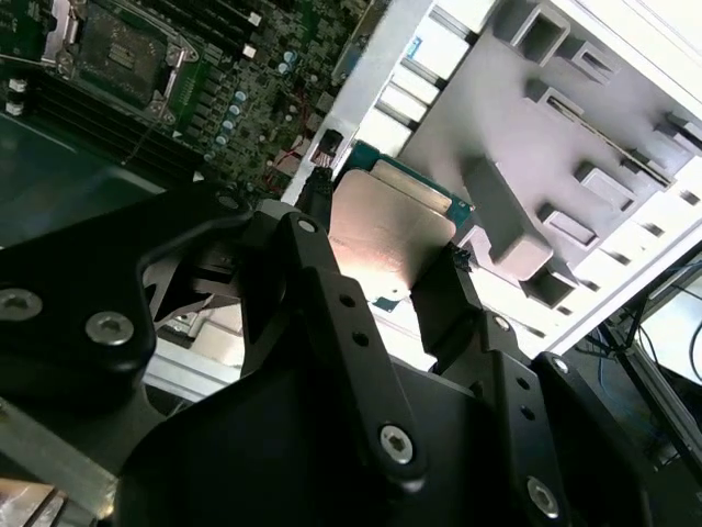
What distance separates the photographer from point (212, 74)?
331 mm

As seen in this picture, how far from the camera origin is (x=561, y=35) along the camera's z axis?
0.289 meters

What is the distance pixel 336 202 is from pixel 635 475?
0.101 m

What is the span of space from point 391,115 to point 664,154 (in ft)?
0.777

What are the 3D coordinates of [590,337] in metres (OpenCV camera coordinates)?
(0.692, 0.219, 1.239)

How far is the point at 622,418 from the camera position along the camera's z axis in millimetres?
1847

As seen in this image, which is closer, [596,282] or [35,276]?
[35,276]

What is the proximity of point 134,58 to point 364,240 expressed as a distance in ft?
0.955

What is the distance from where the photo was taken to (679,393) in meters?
1.643

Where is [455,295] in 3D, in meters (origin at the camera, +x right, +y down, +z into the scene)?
(0.032, 0.010, 0.132)

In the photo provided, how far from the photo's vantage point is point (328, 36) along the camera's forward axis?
0.319m

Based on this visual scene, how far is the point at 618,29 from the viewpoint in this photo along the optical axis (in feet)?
1.052

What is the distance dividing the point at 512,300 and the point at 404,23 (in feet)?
1.178

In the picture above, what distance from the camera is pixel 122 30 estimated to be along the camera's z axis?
1.046ft

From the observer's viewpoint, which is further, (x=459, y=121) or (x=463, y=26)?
(x=459, y=121)

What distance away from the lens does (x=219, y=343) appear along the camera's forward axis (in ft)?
0.941

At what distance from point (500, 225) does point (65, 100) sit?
0.353 m

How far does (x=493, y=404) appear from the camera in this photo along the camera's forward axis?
0.086m

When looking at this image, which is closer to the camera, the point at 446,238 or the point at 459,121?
the point at 446,238

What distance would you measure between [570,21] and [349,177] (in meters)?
0.288

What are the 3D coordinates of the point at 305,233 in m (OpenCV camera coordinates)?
(-0.010, -0.007, 0.105)

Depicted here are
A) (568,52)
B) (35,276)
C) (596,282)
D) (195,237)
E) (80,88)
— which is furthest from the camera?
(596,282)

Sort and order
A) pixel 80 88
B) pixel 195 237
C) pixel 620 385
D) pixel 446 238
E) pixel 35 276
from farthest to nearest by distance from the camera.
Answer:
pixel 620 385 > pixel 80 88 > pixel 446 238 > pixel 195 237 > pixel 35 276
